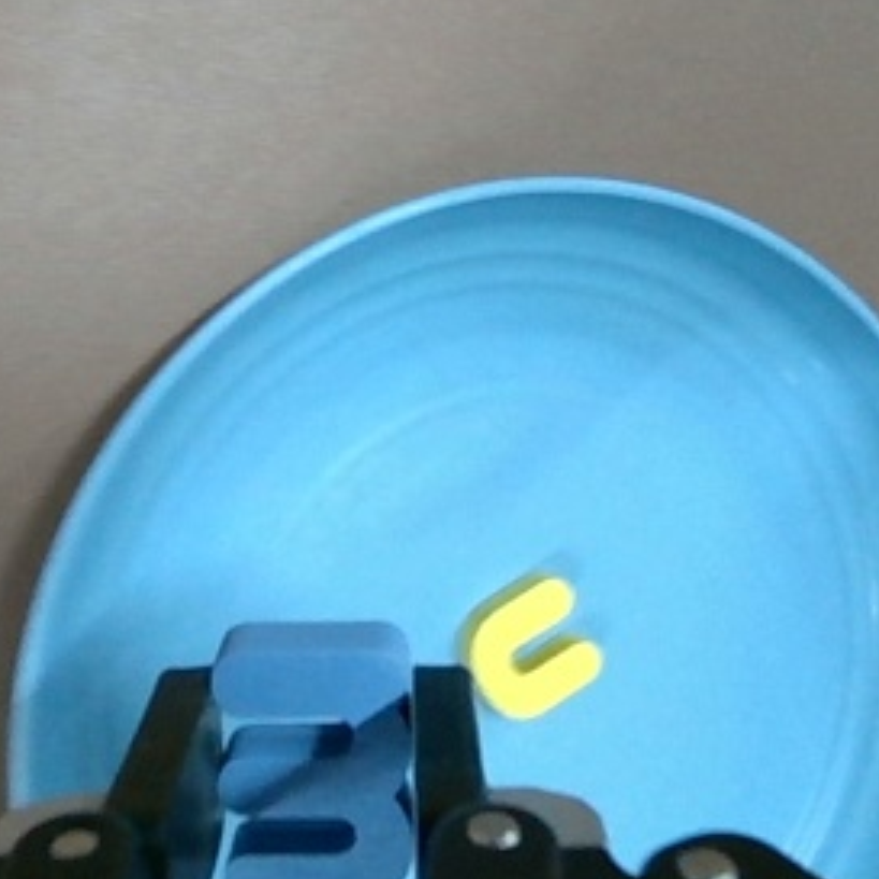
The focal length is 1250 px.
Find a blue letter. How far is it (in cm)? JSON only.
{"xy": [313, 806], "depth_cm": 14.6}
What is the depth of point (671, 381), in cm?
25.3
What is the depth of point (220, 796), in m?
0.153
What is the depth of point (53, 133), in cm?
22.5
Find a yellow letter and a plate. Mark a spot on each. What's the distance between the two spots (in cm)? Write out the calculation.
Yellow letter: pixel (532, 648), depth ≈ 24.5 cm
Plate: pixel (713, 433), depth ≈ 25.6 cm
Difference across the image ≈ 5.6 cm
Depth difference = 25.6 - 24.5 = 1.1 cm
Straight-line distance = sqrt(difference across the image^2 + depth difference^2) = sqrt(5.6^2 + 1.1^2) = 5.7 cm
